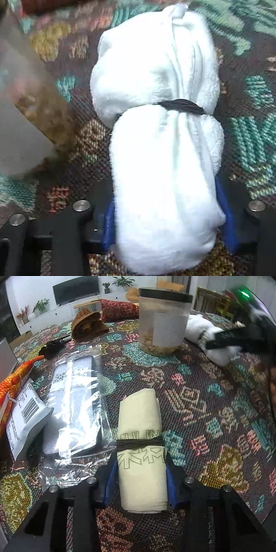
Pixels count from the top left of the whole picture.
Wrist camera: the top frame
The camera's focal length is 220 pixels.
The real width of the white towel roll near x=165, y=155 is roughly five centimetres.
